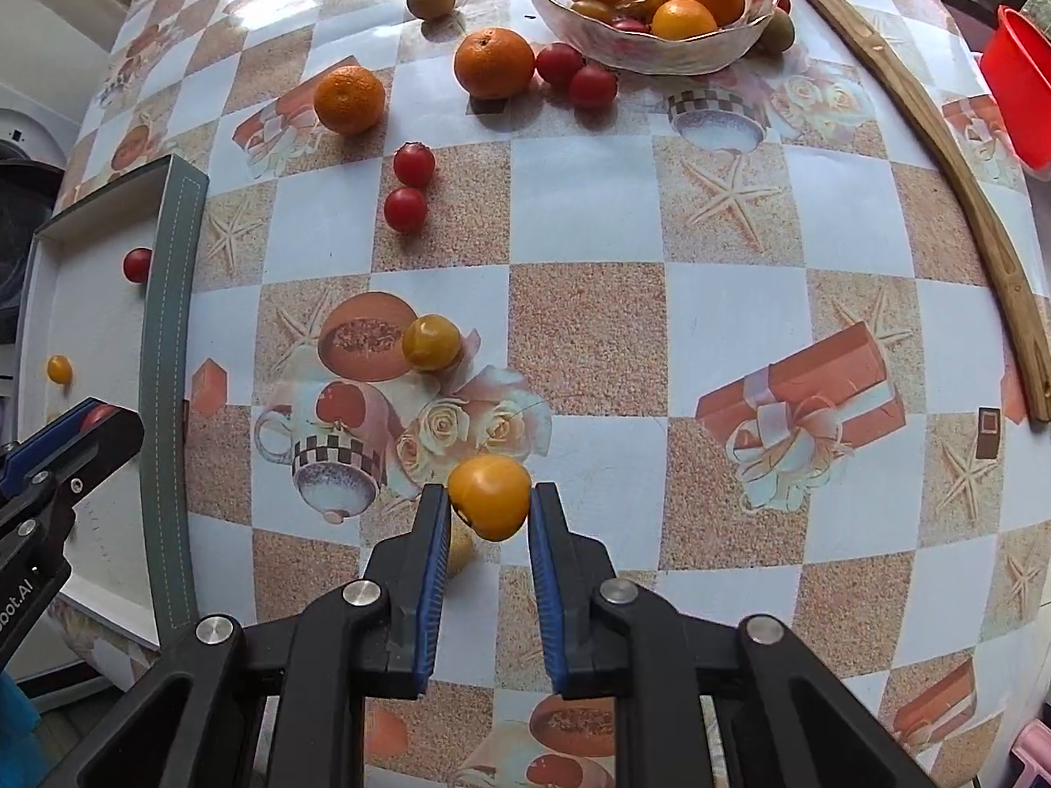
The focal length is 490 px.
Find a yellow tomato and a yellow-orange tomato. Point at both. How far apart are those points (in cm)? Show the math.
Yellow tomato: at (429, 342), depth ≈ 19.4 cm
Yellow-orange tomato: at (487, 489), depth ≈ 11.6 cm
Difference in the image plane ≈ 4.7 cm
Depth difference = 19.4 − 11.6 = 7.8 cm
Straight-line distance = √(difference in the image plane² + depth difference²) = √(4.7² + 7.8²) = 9.1 cm
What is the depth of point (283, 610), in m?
0.220
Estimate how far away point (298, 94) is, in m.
0.250
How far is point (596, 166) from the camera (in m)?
0.204
